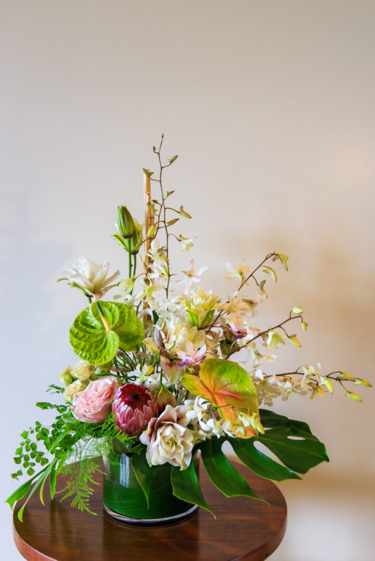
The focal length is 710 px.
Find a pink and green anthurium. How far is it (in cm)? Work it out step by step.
Position in the image: (228, 394)
Opposite edges: (202, 364), (260, 431)
Apparent size = √((260 - 202)² + (431 - 364)²) = 89 px
Physical size ≈ 13.4 cm
Distance from the camera = focal length × physical size / apparent size = 710 × 13.4 / 89 = 106.9 cm
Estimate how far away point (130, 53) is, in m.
1.507
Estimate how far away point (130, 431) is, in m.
1.066
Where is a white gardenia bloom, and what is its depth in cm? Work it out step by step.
Position in the image: (168, 440)
Opposite edges: (165, 406), (172, 465)
Apparent size = √((172 - 165)² + (465 - 406)²) = 59 px
Physical size ≈ 8.8 cm
Distance from the camera = focal length × physical size / apparent size = 710 × 8.8 / 59 = 105.9 cm
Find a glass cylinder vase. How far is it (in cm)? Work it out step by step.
Position in the image: (134, 497)
Opposite edges: (103, 478), (190, 516)
Apparent size = √((190 - 103)² + (516 - 478)²) = 95 px
Physical size ≈ 15.1 cm
Distance from the camera = focal length × physical size / apparent size = 710 × 15.1 / 95 = 112.9 cm
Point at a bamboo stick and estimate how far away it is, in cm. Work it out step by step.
Position in the image: (146, 226)
Opposite edges: (144, 308), (147, 177)
Apparent size = √((147 - 144)² + (308 - 177)²) = 131 px
Physical size ≈ 23.6 cm
Distance from the camera = focal length × physical size / apparent size = 710 × 23.6 / 131 = 127.9 cm
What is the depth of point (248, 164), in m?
1.504
